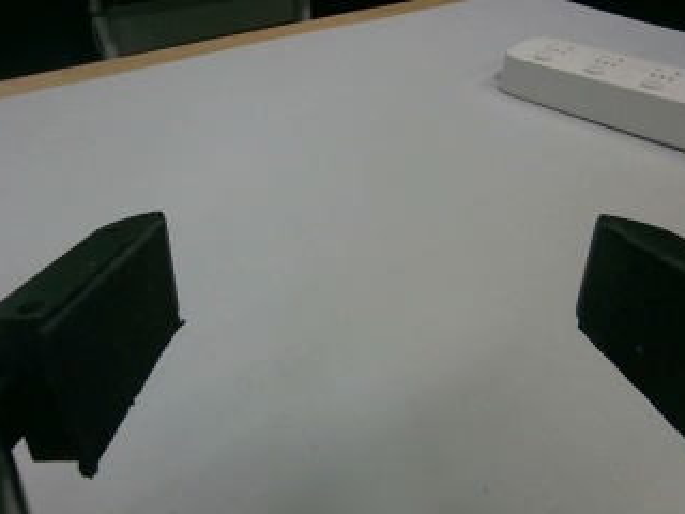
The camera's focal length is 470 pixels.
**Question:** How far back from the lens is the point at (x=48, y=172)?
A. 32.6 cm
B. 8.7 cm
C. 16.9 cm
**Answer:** A.

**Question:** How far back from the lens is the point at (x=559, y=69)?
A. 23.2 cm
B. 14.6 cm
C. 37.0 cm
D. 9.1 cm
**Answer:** C.

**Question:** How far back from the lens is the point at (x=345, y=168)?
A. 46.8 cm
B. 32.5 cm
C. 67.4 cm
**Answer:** B.

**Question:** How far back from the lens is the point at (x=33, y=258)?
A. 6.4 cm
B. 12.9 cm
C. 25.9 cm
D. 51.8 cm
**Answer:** C.

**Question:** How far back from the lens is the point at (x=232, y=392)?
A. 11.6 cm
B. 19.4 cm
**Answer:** B.

